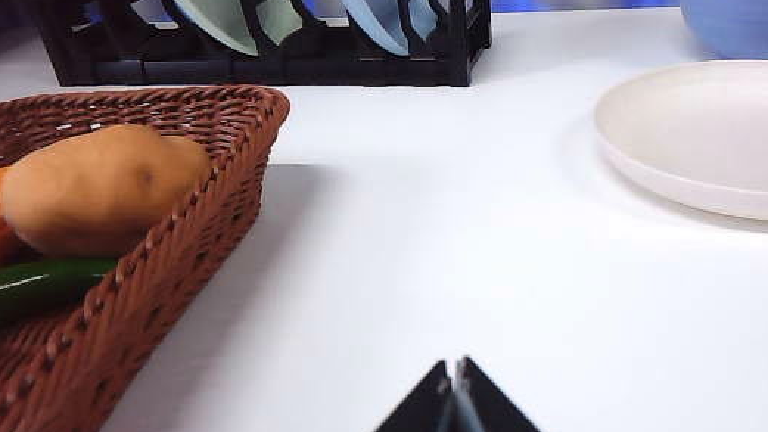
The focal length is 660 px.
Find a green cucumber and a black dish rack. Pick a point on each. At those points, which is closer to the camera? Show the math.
Green cucumber: at (9, 294), depth ≈ 29.6 cm
Black dish rack: at (98, 40), depth ≈ 65.1 cm
Depths: 29.6 < 65.1
Answer: green cucumber
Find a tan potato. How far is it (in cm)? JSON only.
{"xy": [87, 195], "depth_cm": 29.9}
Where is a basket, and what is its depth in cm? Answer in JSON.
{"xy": [52, 375], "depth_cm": 20.6}
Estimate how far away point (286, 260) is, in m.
0.36
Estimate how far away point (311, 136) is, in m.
0.51
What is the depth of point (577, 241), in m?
0.36
